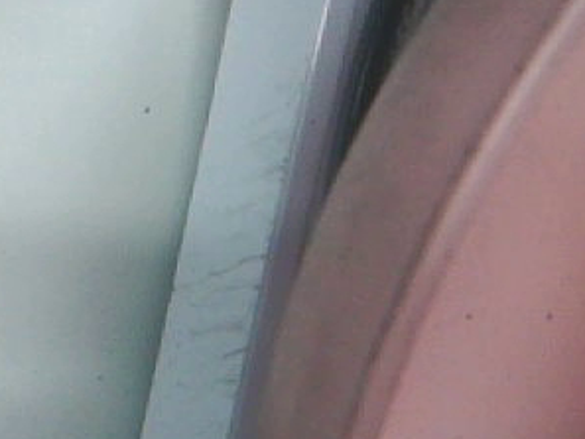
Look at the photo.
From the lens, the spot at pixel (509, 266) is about 13.1 cm away.
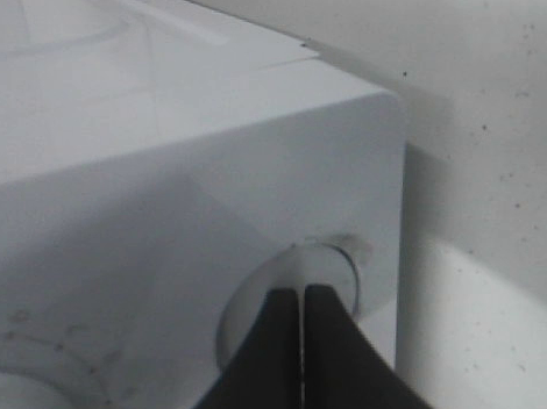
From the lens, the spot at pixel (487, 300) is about 13.2 cm away.
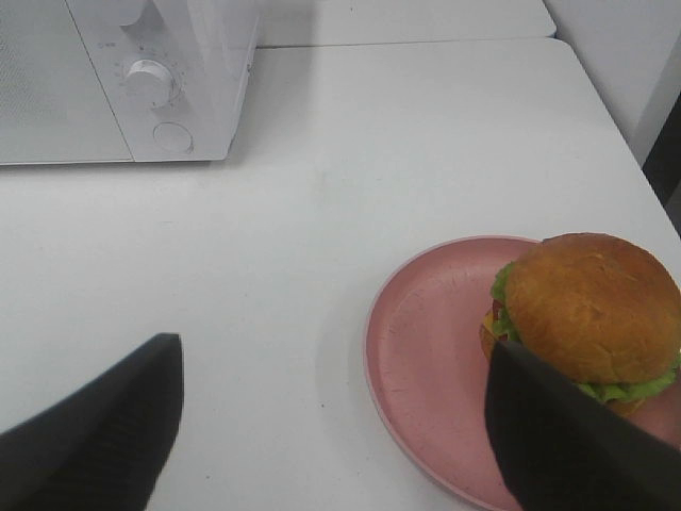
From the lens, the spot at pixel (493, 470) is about 33.0 cm away.
